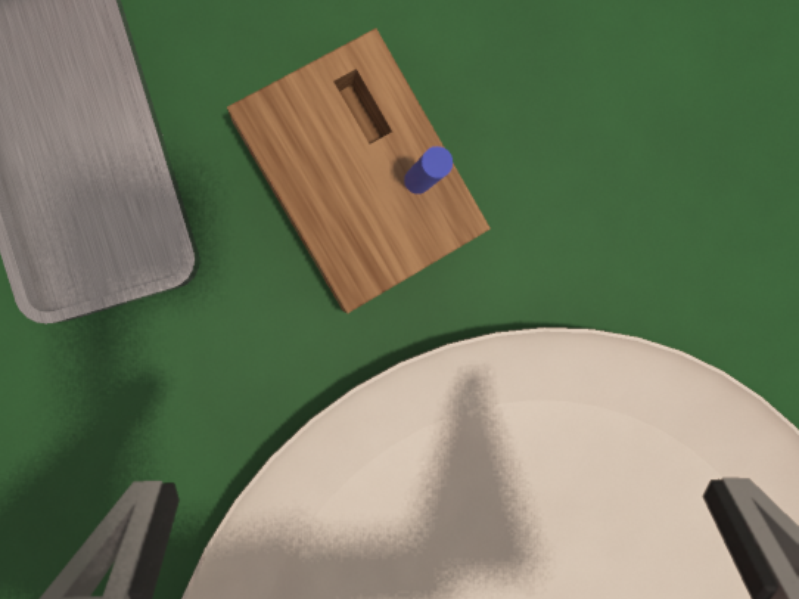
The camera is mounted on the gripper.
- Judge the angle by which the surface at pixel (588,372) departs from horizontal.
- around 26 deg
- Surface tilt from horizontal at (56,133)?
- around 0 deg
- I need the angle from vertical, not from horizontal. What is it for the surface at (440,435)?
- around 90 deg
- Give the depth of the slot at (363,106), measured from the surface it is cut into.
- around 1.6 cm
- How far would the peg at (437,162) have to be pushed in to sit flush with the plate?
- around 3.0 cm
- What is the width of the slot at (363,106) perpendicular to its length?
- around 0.9 cm
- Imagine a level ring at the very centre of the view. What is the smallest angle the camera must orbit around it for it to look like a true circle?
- around 9 deg
